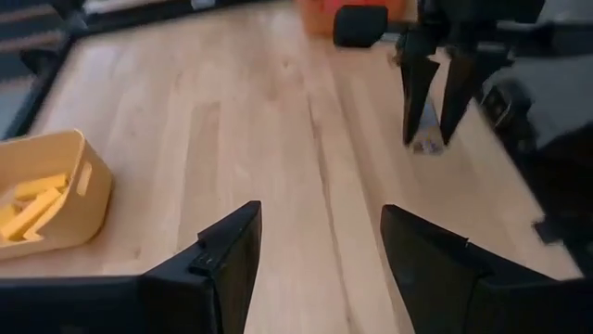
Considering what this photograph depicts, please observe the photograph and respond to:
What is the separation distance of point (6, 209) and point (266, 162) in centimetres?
37.1

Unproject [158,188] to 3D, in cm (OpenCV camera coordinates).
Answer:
(-19.3, 2.6, 41.2)

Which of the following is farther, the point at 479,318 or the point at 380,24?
the point at 380,24

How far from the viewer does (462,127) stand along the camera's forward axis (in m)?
0.398

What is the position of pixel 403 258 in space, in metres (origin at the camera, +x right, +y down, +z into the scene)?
(0.031, 0.026, 0.090)

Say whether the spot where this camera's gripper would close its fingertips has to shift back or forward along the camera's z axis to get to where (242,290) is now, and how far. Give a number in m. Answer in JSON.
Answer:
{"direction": "back", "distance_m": 0.029}

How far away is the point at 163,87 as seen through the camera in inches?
20.89

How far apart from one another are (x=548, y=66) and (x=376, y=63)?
0.804 feet

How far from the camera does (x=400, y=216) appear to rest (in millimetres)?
94

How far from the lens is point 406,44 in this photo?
0.736ft

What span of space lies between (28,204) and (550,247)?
0.652m

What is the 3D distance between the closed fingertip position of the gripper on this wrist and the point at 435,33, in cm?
19.9

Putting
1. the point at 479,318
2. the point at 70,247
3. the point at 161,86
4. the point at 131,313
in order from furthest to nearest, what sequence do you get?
the point at 161,86 > the point at 70,247 > the point at 479,318 > the point at 131,313

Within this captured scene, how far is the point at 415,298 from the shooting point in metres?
0.084

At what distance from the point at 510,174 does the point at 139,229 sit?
460 millimetres

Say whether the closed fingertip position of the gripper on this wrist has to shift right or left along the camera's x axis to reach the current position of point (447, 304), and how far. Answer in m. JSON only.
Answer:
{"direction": "right", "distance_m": 0.025}

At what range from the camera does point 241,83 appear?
507mm

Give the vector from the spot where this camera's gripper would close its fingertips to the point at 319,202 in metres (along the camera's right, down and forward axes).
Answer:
(0.014, 0.021, 0.257)

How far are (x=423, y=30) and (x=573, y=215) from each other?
0.862ft

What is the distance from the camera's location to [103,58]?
2.001 ft

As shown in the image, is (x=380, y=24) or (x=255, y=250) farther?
(x=380, y=24)

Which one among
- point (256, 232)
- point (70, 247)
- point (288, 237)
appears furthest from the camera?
point (70, 247)

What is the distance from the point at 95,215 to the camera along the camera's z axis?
37.6 cm

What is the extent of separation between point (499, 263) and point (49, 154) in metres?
0.520

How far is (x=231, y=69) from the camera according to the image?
1.747 feet

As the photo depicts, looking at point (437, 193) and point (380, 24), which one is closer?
point (380, 24)

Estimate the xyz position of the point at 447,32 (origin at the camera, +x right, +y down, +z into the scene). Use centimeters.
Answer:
(11.4, -10.6, 23.0)
